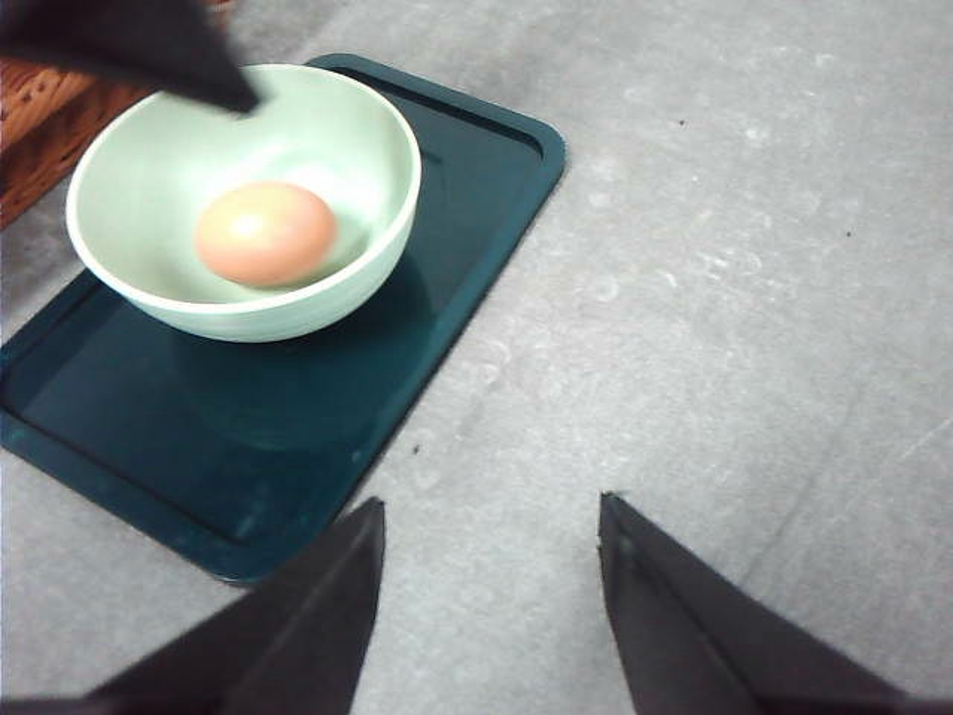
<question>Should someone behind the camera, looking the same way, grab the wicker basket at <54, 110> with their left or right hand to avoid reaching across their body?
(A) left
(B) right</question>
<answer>A</answer>
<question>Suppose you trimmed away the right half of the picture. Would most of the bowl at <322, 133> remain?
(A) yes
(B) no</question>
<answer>A</answer>
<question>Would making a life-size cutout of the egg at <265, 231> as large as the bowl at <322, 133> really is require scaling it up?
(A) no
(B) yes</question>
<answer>B</answer>
